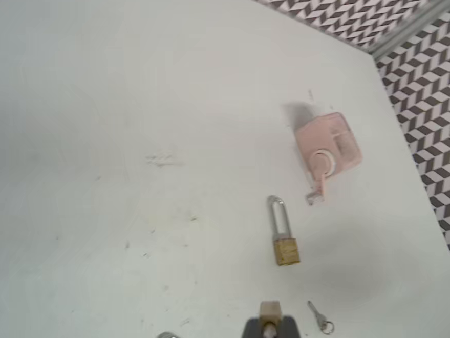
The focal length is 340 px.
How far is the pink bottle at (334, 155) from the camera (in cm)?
47.7
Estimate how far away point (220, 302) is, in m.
0.322
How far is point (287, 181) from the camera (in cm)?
45.6
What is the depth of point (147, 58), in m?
0.386
